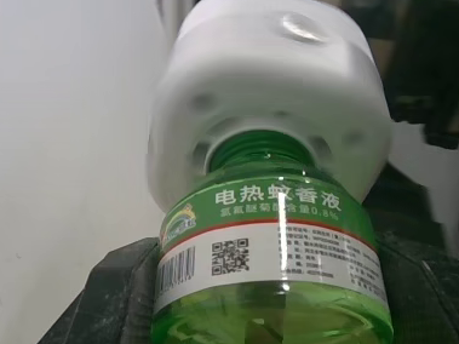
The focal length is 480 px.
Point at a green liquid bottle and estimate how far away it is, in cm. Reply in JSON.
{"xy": [271, 299], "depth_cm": 6.9}
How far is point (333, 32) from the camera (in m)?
0.099
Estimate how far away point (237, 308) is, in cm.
7.1
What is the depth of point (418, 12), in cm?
12.2
